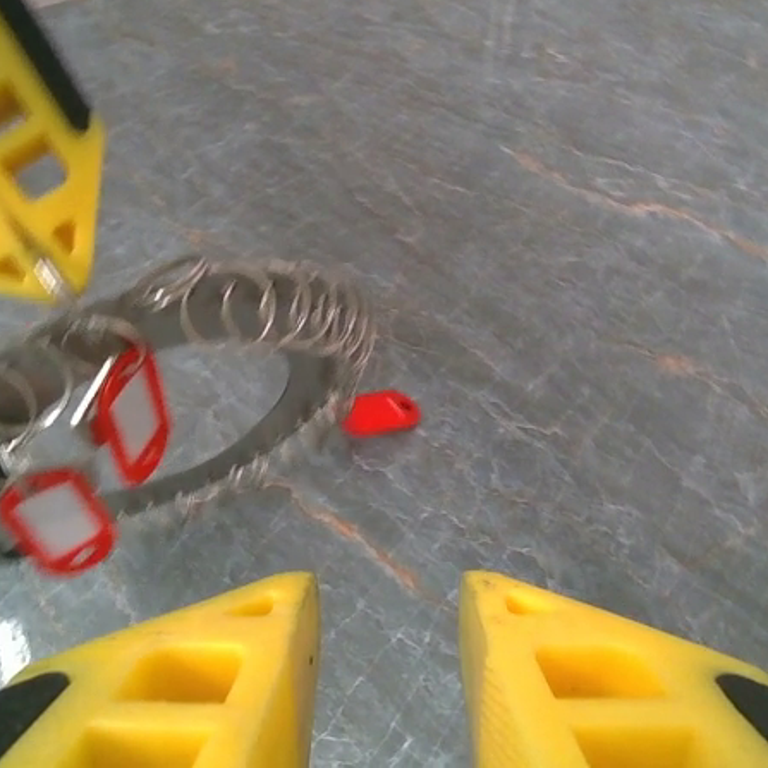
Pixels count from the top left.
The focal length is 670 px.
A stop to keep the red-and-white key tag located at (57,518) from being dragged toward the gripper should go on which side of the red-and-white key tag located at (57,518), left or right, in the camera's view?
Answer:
Right.
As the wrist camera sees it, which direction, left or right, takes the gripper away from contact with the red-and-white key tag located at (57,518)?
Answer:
Right.
